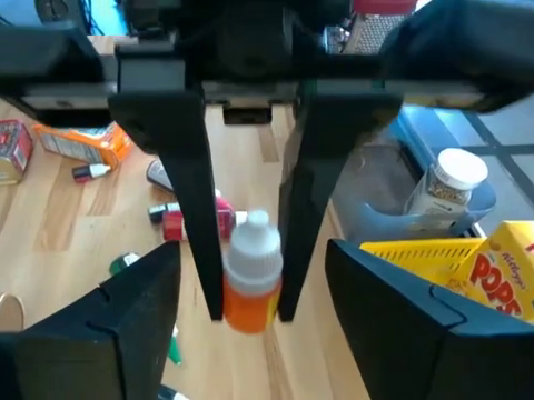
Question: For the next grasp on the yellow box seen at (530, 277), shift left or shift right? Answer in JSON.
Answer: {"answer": "right"}

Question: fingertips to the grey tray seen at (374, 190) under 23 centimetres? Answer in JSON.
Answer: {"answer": false}

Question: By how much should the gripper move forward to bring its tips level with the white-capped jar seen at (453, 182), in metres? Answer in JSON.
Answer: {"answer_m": 0.228}

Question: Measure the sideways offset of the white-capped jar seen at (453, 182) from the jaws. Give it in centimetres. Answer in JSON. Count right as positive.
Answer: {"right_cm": 20.4}

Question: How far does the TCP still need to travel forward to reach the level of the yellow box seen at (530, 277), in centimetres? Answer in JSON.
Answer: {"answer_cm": 13.1}

